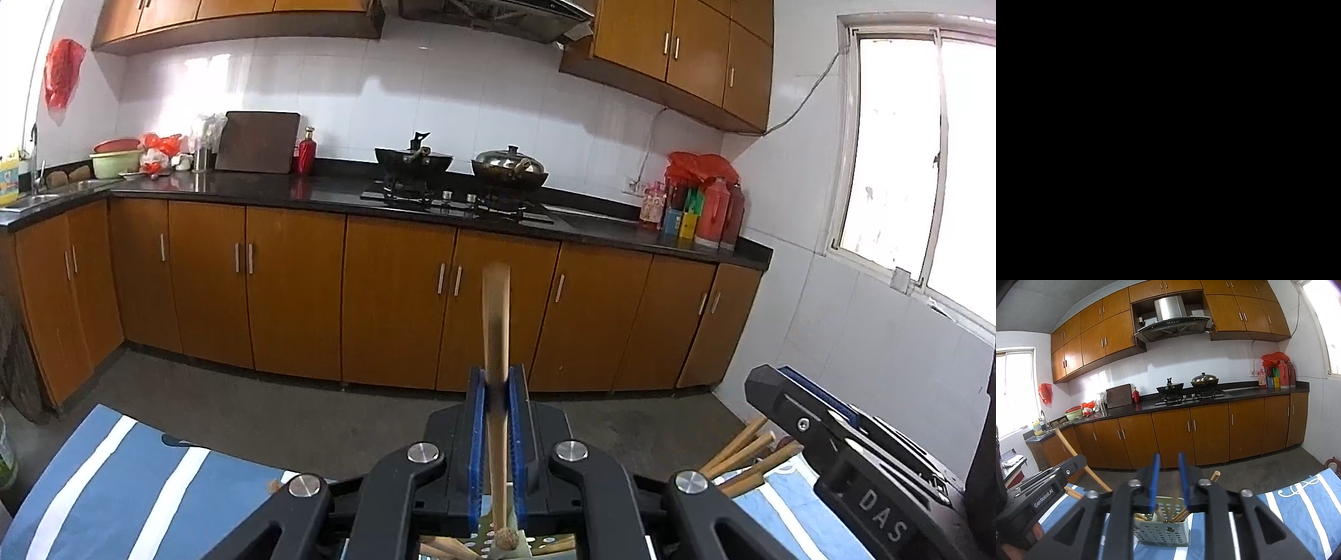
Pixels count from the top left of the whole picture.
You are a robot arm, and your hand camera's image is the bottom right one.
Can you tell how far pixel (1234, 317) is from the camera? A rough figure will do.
112 cm
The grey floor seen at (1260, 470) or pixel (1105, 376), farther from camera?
pixel (1105, 376)
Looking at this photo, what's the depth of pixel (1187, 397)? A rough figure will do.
147 cm
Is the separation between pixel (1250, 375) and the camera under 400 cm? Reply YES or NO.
YES
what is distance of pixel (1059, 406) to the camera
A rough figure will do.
184 cm
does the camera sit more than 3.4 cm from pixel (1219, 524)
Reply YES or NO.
YES
